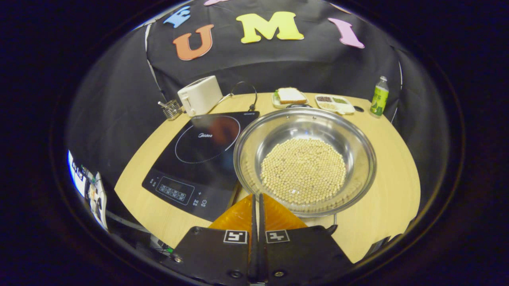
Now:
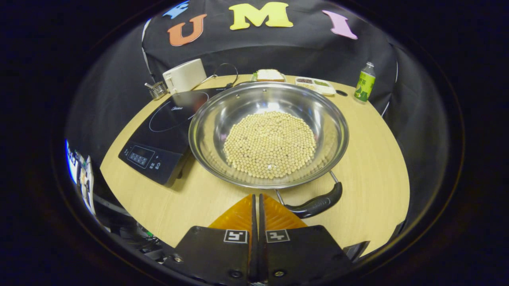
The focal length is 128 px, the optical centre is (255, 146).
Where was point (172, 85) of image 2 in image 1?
[190, 105]
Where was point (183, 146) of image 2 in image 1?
[230, 182]
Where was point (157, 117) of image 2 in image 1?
[182, 144]
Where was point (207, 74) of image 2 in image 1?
[223, 93]
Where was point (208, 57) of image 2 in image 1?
[221, 73]
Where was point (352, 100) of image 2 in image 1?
[369, 115]
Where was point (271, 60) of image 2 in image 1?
[287, 76]
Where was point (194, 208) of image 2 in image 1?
hidden
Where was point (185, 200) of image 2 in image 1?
hidden
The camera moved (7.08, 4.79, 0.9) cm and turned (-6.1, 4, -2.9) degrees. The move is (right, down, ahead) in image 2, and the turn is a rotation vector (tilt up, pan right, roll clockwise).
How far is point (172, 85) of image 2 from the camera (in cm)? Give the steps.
Match in image 1: (190, 105)
Lens distortion: too large to triangulate
Estimated depth ≈ 41.4 cm
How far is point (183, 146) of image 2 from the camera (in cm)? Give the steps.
Match in image 1: (230, 182)
Lens distortion: too large to triangulate
Estimated depth ≈ 21.2 cm
